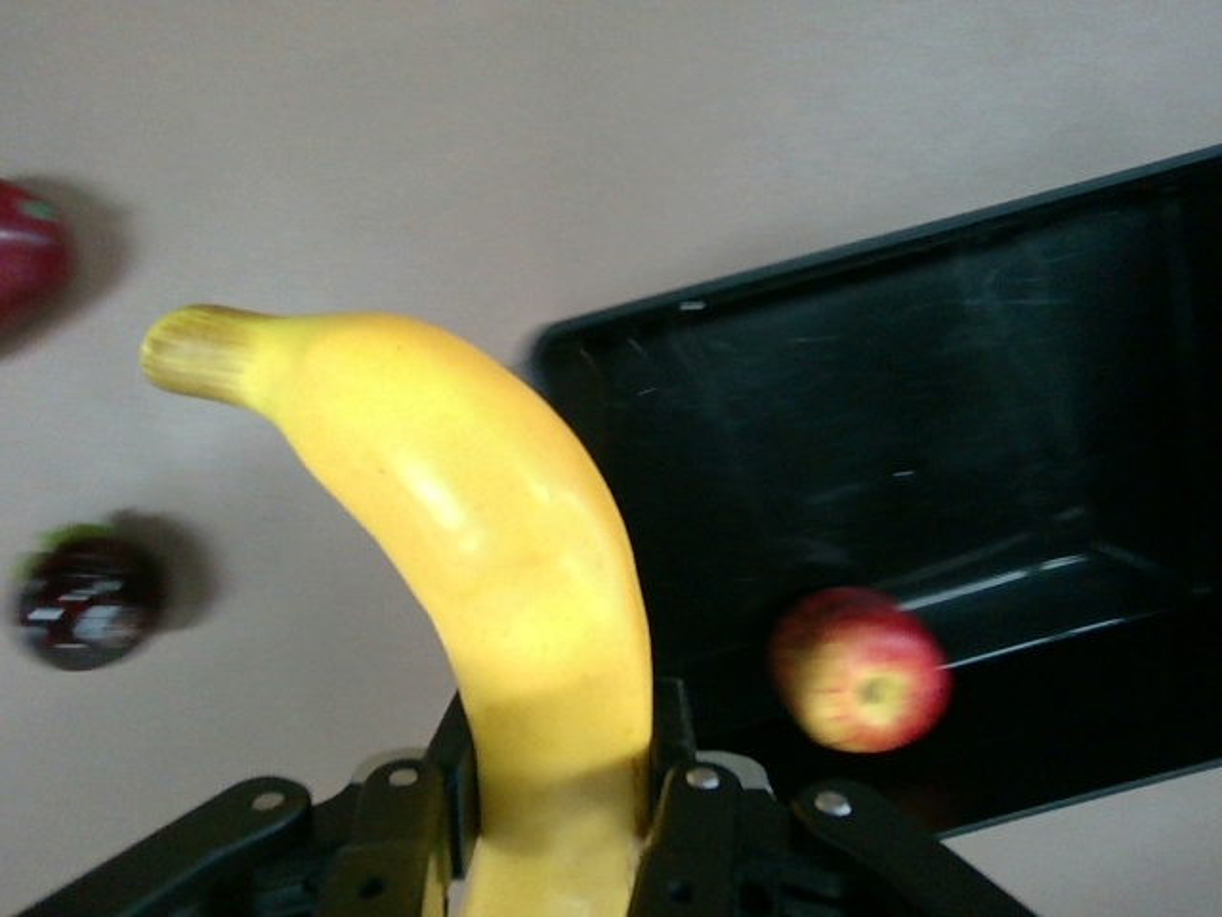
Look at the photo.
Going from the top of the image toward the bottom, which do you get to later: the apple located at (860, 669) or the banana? The apple
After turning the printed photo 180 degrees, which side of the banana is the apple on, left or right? Left
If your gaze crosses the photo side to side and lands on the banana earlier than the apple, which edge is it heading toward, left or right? Right
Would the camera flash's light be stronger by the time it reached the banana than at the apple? Yes
